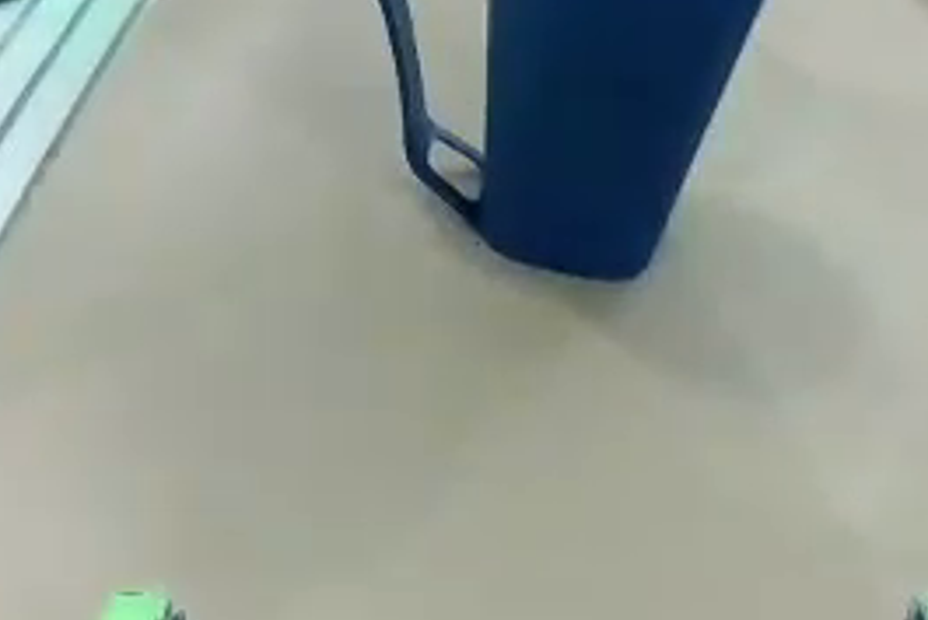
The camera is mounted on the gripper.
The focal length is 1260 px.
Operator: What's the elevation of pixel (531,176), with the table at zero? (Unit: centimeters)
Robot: 3.6 centimeters
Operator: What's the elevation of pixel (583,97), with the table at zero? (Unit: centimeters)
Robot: 6.8 centimeters
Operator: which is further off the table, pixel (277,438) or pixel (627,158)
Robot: pixel (627,158)
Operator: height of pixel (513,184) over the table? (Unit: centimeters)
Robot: 3.0 centimeters
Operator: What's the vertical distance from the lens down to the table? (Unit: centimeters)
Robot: 25.1 centimeters
